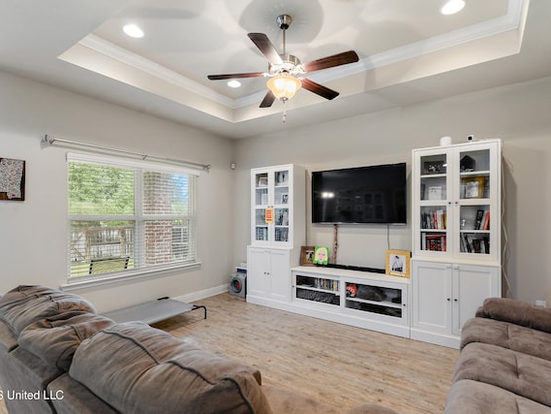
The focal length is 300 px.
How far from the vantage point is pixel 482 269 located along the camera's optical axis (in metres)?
2.84

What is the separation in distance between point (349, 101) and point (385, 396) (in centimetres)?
306

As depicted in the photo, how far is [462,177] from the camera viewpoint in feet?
10.2

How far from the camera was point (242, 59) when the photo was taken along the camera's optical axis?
3357 millimetres

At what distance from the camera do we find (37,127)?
3271 mm

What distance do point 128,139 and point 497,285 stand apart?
4.58 metres

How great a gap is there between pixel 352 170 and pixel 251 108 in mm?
1711

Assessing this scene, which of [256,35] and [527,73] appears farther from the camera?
[527,73]

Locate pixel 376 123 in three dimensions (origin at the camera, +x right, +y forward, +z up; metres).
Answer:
(1.37, 3.97, 1.13)

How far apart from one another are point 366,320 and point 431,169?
193 centimetres

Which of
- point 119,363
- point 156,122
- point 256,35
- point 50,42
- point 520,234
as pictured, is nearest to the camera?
point 119,363

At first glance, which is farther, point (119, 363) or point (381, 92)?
point (381, 92)

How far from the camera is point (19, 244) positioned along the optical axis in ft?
10.3

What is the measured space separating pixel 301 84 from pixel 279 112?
4.78ft

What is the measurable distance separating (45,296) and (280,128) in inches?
155

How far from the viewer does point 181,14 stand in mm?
2603

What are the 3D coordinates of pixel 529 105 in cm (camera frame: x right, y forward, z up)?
(265, 300, 106)

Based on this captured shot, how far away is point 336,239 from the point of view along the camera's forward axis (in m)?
4.27

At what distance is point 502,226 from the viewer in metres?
3.12

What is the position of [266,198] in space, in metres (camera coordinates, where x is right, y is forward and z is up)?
(-0.13, 4.75, 0.14)

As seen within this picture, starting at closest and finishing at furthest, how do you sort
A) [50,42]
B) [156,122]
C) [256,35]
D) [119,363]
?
1. [119,363]
2. [256,35]
3. [50,42]
4. [156,122]

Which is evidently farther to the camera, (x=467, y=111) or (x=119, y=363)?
(x=467, y=111)

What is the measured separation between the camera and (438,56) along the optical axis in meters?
2.90
